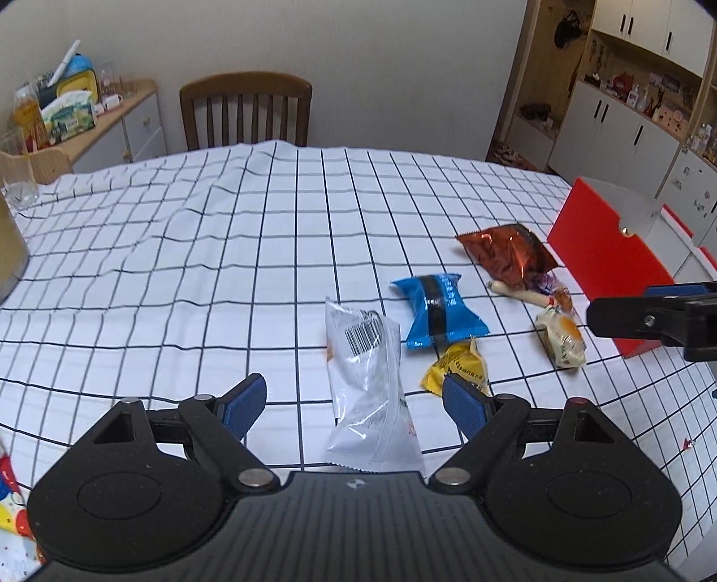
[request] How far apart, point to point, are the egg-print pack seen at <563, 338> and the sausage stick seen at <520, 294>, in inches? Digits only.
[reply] 3.0
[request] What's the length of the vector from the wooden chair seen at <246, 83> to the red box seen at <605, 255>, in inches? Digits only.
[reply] 41.0
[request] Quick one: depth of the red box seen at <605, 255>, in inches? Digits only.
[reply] 12.1
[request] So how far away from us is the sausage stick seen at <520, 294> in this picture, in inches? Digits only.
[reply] 12.6
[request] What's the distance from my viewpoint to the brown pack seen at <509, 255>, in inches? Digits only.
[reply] 12.0
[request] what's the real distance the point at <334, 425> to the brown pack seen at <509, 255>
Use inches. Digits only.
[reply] 9.0
